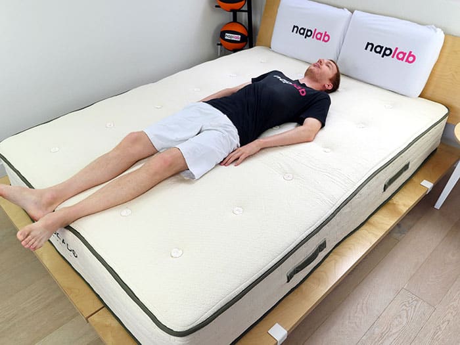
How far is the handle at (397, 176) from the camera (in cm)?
207.2
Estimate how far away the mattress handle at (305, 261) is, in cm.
162.8
